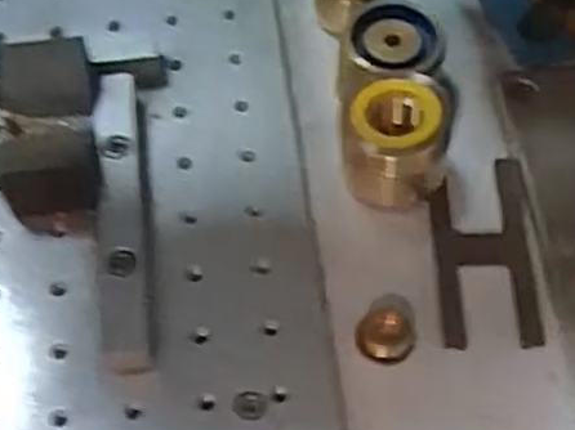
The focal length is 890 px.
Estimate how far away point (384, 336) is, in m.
0.31
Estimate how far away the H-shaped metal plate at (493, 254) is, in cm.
33.3
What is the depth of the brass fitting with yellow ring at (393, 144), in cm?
33.6
